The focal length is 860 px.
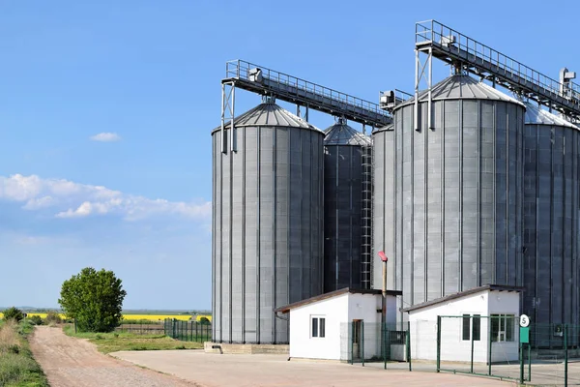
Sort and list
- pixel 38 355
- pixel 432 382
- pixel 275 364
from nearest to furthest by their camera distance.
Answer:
1. pixel 432 382
2. pixel 275 364
3. pixel 38 355

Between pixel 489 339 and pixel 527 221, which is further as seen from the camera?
pixel 527 221

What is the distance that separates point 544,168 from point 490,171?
25.9ft

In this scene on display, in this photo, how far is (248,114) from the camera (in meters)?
63.3

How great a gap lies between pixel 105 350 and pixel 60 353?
3167mm

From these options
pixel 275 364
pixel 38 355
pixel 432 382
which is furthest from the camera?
pixel 38 355

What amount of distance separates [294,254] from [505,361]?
1992cm

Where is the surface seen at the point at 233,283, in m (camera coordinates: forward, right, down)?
(60.88, -4.02, 6.42)

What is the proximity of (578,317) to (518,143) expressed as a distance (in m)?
14.1

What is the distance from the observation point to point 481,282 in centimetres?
5269

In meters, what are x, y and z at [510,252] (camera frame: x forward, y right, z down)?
(54.00, 13.92, 3.69)

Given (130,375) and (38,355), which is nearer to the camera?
(130,375)

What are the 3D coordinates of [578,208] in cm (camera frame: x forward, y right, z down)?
(6100, 2054, 107)

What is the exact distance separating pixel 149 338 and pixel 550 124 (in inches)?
1588

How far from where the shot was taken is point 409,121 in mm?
55938

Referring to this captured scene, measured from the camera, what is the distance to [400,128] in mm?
56594

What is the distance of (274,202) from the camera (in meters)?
60.9

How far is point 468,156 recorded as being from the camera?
53.4 m

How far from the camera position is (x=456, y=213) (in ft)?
175

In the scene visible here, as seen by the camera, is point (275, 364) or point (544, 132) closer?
point (275, 364)

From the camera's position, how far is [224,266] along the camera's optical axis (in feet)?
202

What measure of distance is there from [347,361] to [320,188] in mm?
19729

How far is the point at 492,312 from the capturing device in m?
46.2
